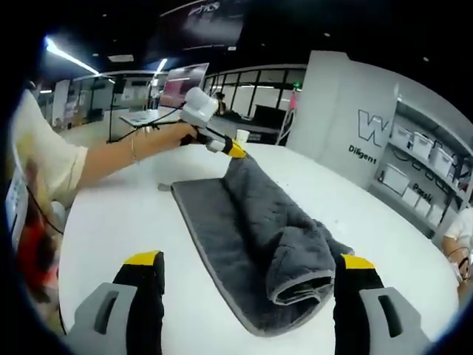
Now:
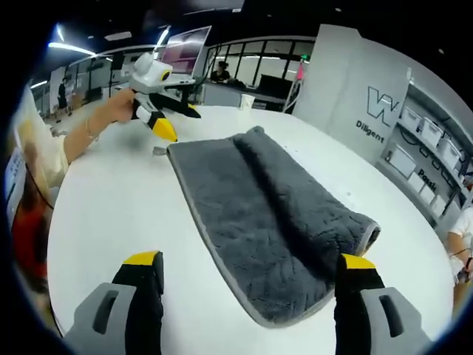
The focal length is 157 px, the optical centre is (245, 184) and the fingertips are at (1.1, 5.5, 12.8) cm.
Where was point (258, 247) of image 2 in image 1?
[250, 271]
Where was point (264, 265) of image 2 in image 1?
[256, 285]
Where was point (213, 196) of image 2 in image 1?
[213, 230]
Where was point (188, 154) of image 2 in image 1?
[189, 192]
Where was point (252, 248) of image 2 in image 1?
[245, 272]
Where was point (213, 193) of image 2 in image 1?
[213, 227]
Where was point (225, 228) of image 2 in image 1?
[223, 256]
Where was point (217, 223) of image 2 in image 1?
[217, 252]
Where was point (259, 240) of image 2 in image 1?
[252, 266]
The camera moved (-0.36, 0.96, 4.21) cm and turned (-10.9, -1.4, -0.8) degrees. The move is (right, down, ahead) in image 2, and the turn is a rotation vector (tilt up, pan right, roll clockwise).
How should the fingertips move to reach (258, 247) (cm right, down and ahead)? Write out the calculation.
Match in image 1: (250, 271)
Lens distortion: too large to triangulate
Depth ≈ 16.3 cm
Right of the camera ≈ 1.5 cm
Down from the camera ≈ 6.9 cm
Offset = (right, down, depth) - fingertips = (1.5, 6.9, 16.3) - (1.1, 5.5, 12.8) = (0.4, 1.4, 3.5) cm
If I closed now, would that point be between the fingertips? no
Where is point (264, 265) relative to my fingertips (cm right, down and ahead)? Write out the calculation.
Match in image 1: (256, 285)
Lens distortion: too large to triangulate
Depth ≈ 14.6 cm
Right of the camera ≈ 2.1 cm
Down from the camera ≈ 8.4 cm
Offset = (right, down, depth) - fingertips = (2.1, 8.4, 14.6) - (1.1, 5.5, 12.8) = (1.0, 2.9, 1.8) cm
If I closed now, would that point be between the fingertips? no
